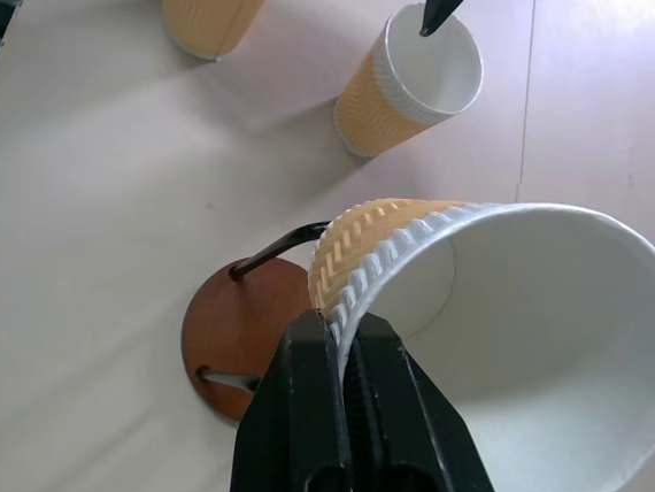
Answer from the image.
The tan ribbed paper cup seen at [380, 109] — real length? 10 cm
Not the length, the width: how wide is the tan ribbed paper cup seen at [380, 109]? 6 cm
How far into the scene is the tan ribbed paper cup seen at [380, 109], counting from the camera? 29 cm
